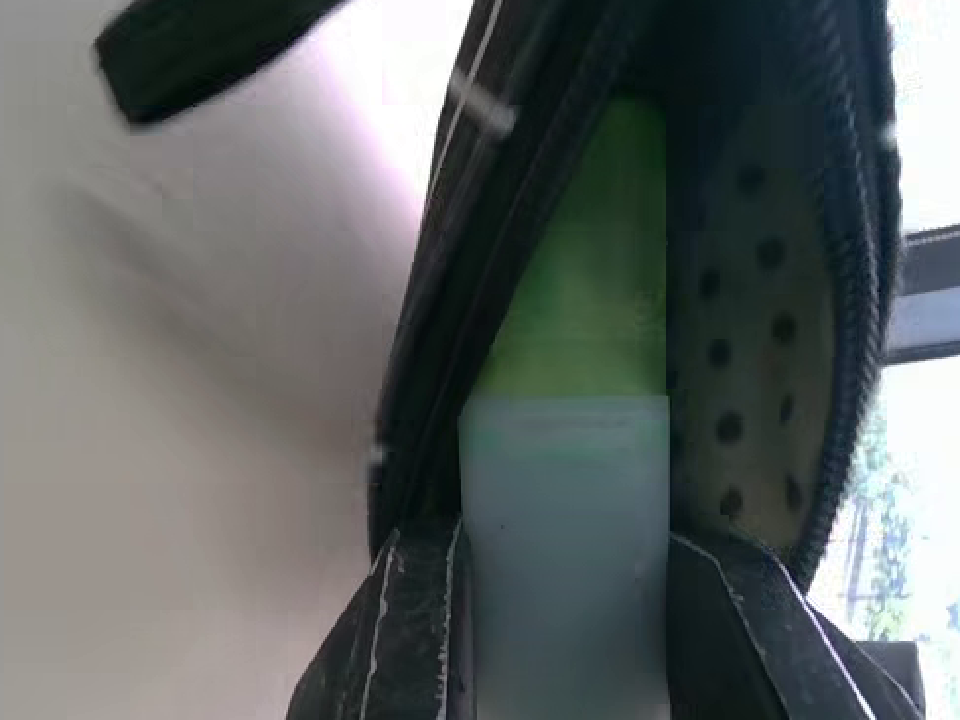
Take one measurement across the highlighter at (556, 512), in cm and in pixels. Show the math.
Physical size ≈ 2.3 cm
Endpoints: (464, 513), (667, 512)
Size in pixels = √((667 − 464)² + (513 − 512)²) = 203 px
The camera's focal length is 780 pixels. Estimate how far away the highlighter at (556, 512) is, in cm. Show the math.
Depth = focal length × physical size / size in pixels = 780 × 2.3 / 203 = 8.8 cm
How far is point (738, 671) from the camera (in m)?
0.067
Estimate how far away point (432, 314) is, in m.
0.084
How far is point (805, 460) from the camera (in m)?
0.099
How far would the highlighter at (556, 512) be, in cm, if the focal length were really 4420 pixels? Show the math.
Depth = focal length × physical size / size in pixels = 4420 × 2.3 / 203 = 50.1 cm
